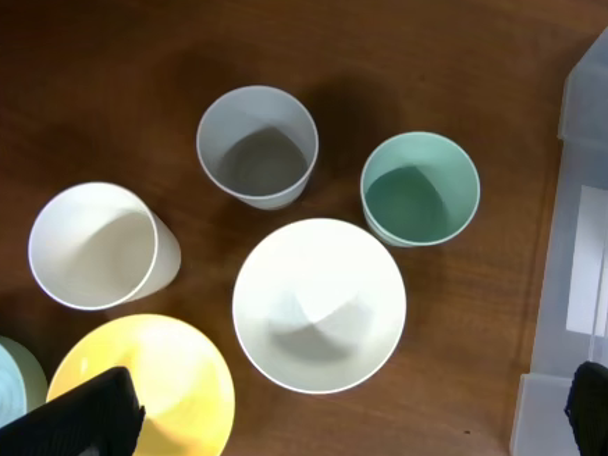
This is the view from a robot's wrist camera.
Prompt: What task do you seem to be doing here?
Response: I seem to be sorting or tidying cups and bowls on a wooden table, perhaps into the clear bin.

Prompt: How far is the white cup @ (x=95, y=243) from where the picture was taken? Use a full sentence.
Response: The distance between the lens and the white cup @ (x=95, y=243) is 35.5 centimetres.

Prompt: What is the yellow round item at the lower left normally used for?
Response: Holding or serving food

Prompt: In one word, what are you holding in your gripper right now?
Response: Nothing

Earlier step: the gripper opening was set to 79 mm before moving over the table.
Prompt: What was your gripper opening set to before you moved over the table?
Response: It was set to 79 mm.

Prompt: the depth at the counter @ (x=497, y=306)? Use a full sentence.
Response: From the viewpoint of this photo, the counter @ (x=497, y=306) is 35.3 centimetres away.

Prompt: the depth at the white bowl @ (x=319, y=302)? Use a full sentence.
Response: The camera is separated from the white bowl @ (x=319, y=302) by 35.8 centimetres.

